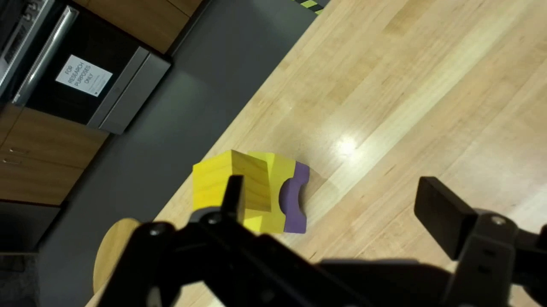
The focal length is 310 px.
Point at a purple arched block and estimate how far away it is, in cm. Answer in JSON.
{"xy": [295, 218], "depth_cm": 33.2}
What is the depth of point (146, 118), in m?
2.705
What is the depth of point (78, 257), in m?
2.770
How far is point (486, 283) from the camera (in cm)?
7.6
